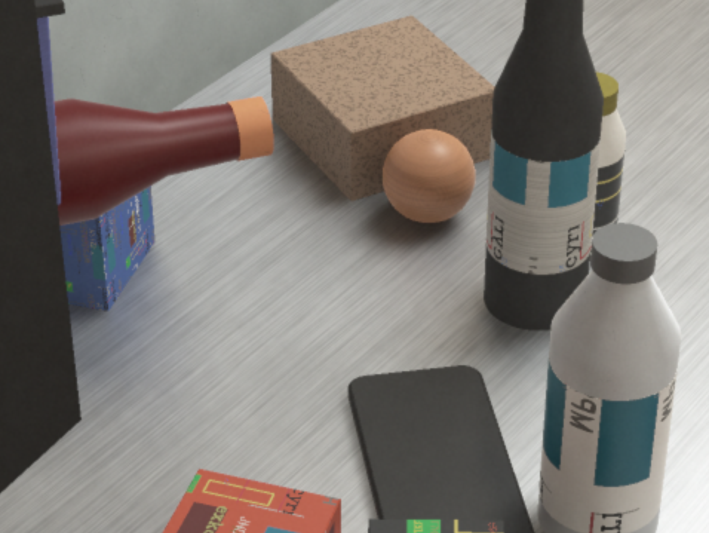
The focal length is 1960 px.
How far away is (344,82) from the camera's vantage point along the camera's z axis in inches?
48.72

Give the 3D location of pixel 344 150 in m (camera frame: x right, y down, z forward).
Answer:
(-0.006, -0.071, 1.207)

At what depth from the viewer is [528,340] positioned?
1109mm

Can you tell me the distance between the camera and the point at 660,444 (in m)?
0.940

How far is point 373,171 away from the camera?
121.6 cm

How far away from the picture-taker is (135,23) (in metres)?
1.546

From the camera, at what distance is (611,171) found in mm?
1143

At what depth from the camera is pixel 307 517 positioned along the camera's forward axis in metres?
0.955

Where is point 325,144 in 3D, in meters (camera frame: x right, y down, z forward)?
(-0.018, -0.076, 1.231)

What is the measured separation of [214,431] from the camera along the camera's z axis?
3.437 feet

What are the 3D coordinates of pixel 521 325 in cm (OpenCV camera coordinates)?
(9.5, 3.4, 111.7)

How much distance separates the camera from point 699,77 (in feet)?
4.404
